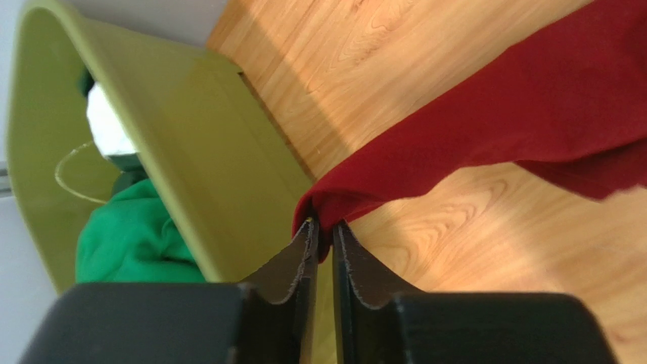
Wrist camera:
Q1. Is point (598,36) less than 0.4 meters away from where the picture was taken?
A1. Yes

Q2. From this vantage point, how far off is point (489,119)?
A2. 202 millimeters

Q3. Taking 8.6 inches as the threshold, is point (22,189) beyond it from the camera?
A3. Yes

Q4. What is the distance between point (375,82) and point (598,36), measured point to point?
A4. 149 millimeters

